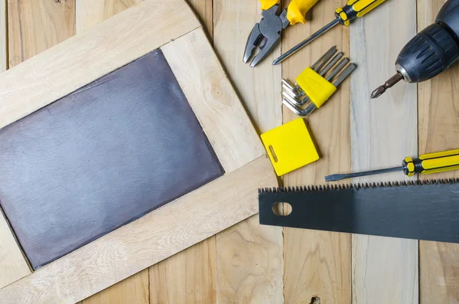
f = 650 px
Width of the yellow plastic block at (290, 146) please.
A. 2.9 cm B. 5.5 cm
B. 5.5 cm
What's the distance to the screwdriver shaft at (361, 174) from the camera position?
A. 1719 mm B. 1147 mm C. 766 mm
C. 766 mm
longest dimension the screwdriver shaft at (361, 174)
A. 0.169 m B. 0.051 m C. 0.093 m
C. 0.093 m
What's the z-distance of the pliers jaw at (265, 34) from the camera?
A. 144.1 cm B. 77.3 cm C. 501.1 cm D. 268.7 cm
B. 77.3 cm
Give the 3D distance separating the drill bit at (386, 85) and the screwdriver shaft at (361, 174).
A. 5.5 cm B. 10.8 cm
B. 10.8 cm
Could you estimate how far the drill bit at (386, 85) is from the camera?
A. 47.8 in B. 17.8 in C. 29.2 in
C. 29.2 in
